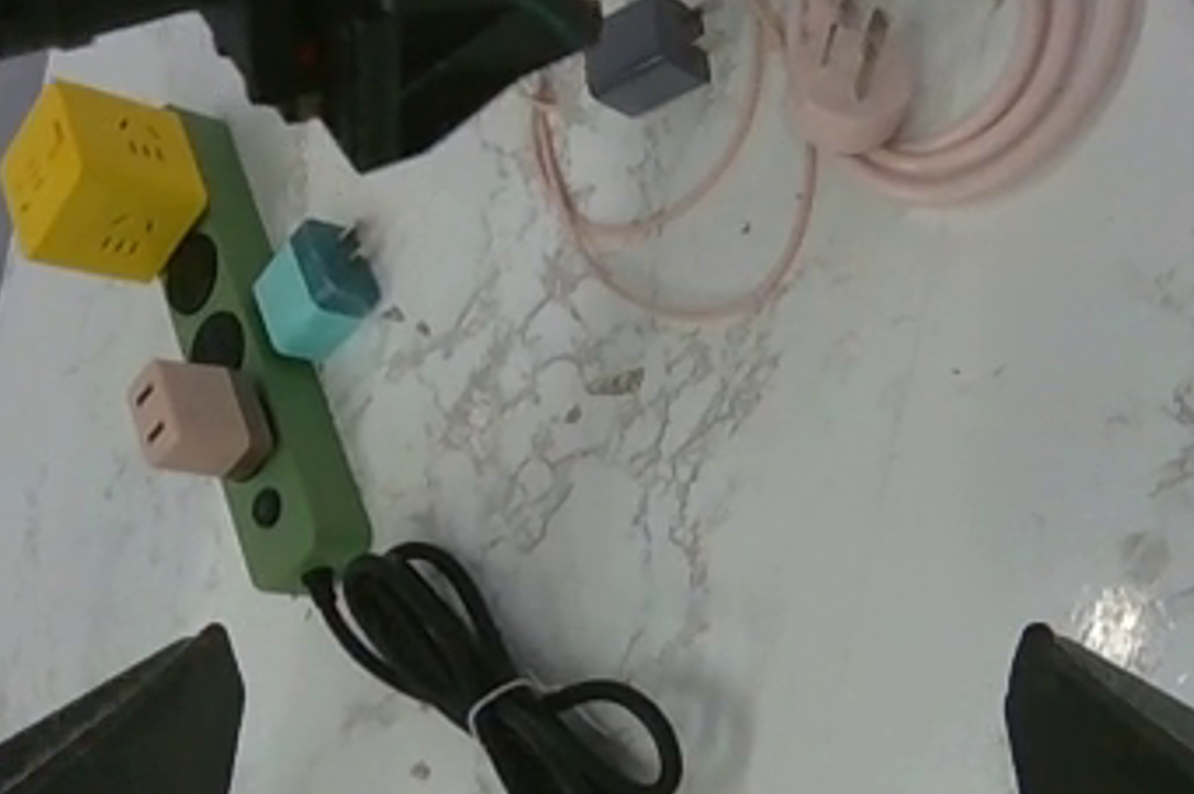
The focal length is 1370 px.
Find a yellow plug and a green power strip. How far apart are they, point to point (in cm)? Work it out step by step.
Yellow plug: pixel (103, 187), depth ≈ 56.5 cm
Green power strip: pixel (299, 512), depth ≈ 54.1 cm
Difference in the image plane ≈ 16.1 cm
Depth difference = 56.5 - 54.1 = 2.4 cm
Total distance = sqrt(difference in the image plane^2 + depth difference^2) = sqrt(16.1^2 + 2.4^2) = 16.3 cm
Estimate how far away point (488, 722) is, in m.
0.456
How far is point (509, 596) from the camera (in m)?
0.504
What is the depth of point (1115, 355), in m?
0.372
